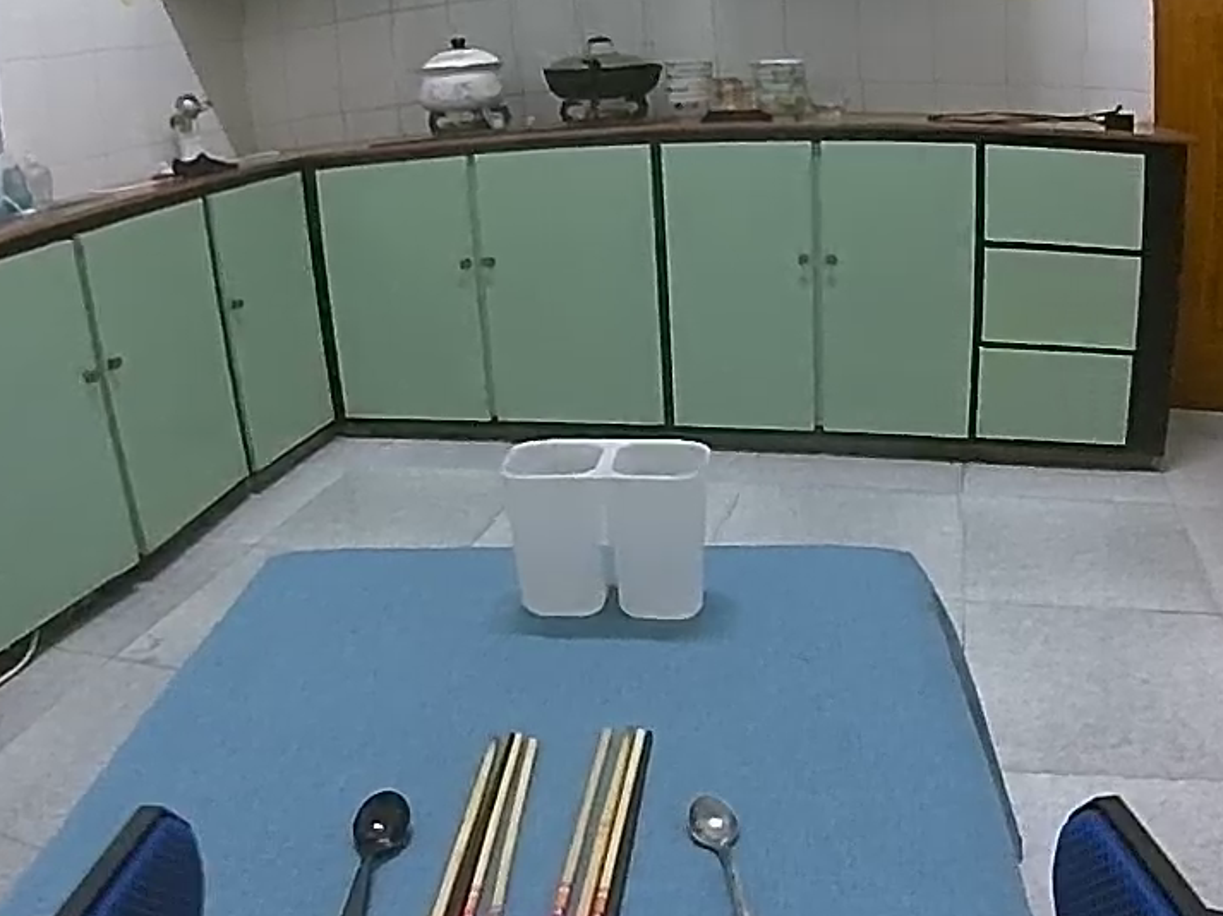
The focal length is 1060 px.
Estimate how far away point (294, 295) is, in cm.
257.1
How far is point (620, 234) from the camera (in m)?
2.419
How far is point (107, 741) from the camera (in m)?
1.519
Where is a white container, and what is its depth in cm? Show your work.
Position in the image: (652, 481)
Opposite edges: (656, 439), (656, 620)
Size in the image = 620 - 439 = 181 px
Real size: about 13.9 cm
Distance from the camera = focal length * real size / size in the image = 1060 * 13.9 / 181 = 81.4 cm
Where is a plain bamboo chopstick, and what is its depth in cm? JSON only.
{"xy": [606, 729], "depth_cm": 68.3}
